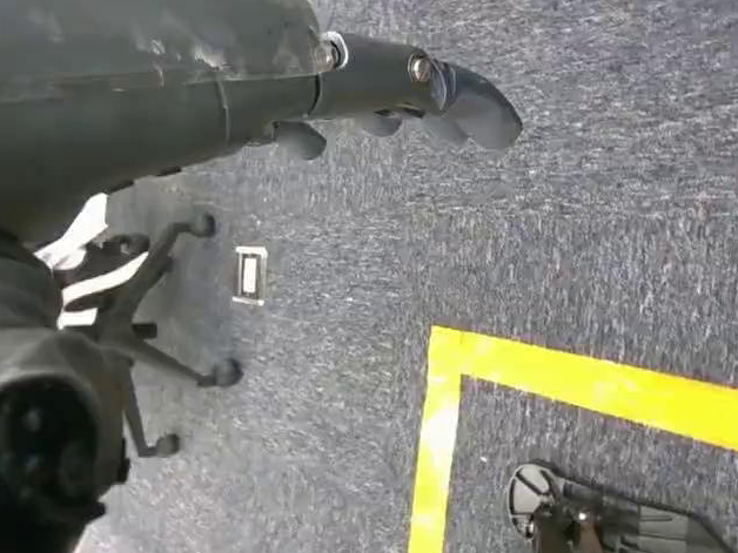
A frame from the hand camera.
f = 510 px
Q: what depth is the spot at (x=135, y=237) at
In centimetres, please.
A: Approx. 116.1 centimetres.
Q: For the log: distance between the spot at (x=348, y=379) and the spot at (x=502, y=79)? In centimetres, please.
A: Approx. 47.4 centimetres.
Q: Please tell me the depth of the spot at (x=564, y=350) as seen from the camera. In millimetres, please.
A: Approx. 547 millimetres.
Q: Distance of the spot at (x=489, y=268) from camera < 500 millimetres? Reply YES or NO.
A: NO.
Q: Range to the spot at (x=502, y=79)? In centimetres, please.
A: Approx. 60.0 centimetres.
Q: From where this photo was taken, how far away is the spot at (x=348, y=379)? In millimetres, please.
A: Approx. 774 millimetres.
